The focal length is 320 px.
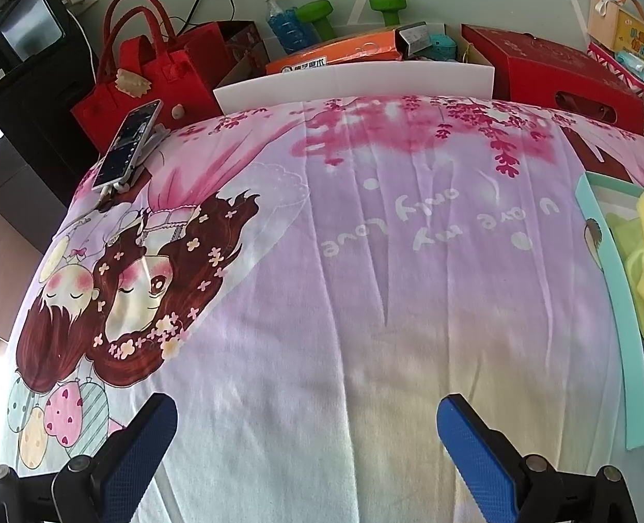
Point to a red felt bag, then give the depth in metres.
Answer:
[141, 71], 0.401 metres

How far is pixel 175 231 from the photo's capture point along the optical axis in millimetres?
282

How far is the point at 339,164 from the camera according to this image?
0.29 meters

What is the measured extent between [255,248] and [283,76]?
0.974ft

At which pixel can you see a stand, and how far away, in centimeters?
[152, 140], 43.0 centimeters

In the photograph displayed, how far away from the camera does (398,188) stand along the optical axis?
0.859ft

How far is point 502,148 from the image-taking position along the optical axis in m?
0.28

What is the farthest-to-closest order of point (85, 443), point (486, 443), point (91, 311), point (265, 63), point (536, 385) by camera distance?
point (265, 63)
point (91, 311)
point (85, 443)
point (536, 385)
point (486, 443)

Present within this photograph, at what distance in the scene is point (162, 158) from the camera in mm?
386

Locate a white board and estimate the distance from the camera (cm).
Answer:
(353, 84), 39.3 cm

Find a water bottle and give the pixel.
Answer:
[283, 22]

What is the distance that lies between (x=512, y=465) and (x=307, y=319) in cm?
15.6

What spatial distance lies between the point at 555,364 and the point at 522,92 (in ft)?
1.44

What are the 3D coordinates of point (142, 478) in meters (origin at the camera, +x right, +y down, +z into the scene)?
(-0.052, 0.060, 0.064)

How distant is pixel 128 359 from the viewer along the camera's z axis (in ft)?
0.69

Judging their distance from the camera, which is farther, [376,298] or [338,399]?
[376,298]

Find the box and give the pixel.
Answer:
(616, 314)

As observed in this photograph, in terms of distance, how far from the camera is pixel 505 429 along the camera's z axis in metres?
0.14

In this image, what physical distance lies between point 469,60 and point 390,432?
1.837 feet

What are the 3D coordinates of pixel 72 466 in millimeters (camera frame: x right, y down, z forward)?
(-65, 51, 50)

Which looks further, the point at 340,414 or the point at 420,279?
the point at 420,279

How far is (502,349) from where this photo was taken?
0.549ft
